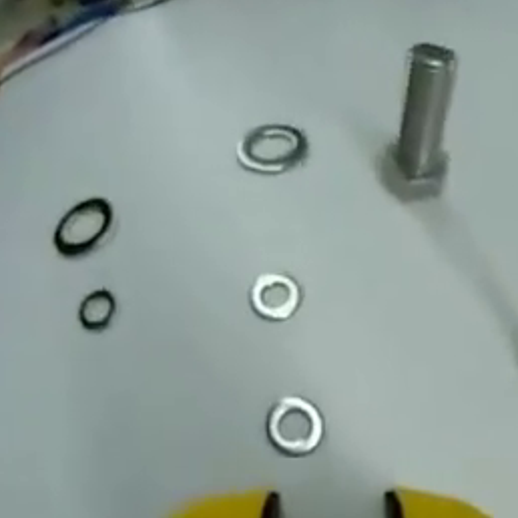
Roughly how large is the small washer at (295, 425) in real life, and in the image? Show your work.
True span ≈ 2.0 cm
Opposite edges: (295, 396), (295, 454)
Span in the image = 454 - 396 = 58 px
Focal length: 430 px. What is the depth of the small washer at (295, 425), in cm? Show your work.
Depth = focal length × true span / span in the image = 430 × 2.0 / 58 = 14.8 cm
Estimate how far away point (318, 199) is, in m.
0.18
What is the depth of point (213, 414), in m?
0.14
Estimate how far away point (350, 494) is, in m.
0.12
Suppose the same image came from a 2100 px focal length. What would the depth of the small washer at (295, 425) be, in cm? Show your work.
Depth = focal length × true span / span in the image = 2100 × 2.0 / 58 = 72.4 cm
